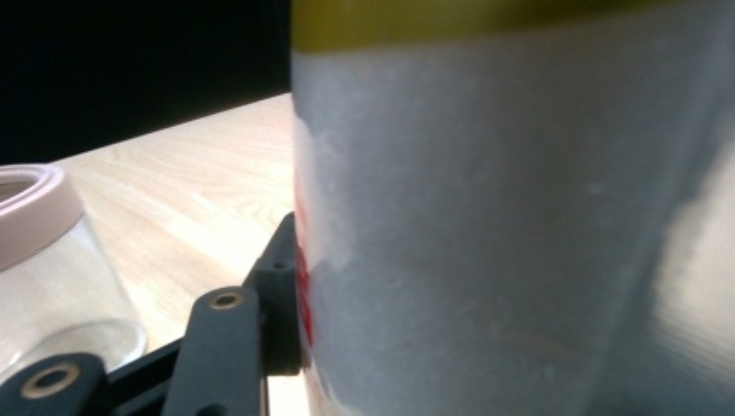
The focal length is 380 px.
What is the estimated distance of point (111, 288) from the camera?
0.558 ft

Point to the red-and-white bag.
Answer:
(510, 226)

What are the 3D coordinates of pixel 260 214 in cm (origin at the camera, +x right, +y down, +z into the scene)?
(-8.7, 0.5, 31.0)

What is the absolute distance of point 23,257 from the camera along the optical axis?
0.421ft

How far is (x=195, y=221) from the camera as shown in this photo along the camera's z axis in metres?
0.308

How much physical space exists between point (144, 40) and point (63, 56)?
114mm

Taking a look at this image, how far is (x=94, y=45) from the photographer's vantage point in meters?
0.563

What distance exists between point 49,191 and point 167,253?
13.9cm

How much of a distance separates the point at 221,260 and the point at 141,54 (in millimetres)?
528

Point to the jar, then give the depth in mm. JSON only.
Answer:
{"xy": [52, 252], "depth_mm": 138}

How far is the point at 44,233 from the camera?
0.133 metres

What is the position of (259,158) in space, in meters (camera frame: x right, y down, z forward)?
(-0.121, -0.056, 0.426)

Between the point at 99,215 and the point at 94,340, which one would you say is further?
the point at 99,215

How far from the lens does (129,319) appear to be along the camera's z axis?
7.04 inches

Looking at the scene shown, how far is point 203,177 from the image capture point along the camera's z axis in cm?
38.8

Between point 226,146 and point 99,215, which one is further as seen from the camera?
point 226,146

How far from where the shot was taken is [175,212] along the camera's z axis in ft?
1.068

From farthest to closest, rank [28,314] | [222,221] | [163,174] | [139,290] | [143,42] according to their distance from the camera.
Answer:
[143,42] > [163,174] > [222,221] > [139,290] > [28,314]

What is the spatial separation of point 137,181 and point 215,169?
0.265 ft
